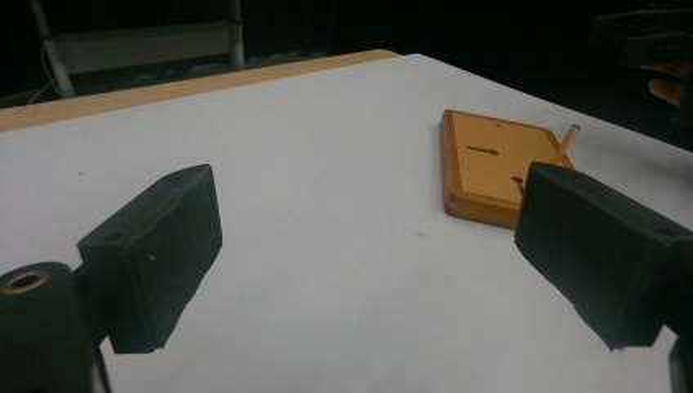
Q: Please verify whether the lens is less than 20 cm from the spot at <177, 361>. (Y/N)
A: Y.
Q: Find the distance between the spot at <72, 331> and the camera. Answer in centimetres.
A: 4.8
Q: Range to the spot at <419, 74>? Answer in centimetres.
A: 57.8
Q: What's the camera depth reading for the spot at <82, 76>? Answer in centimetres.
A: 140.5
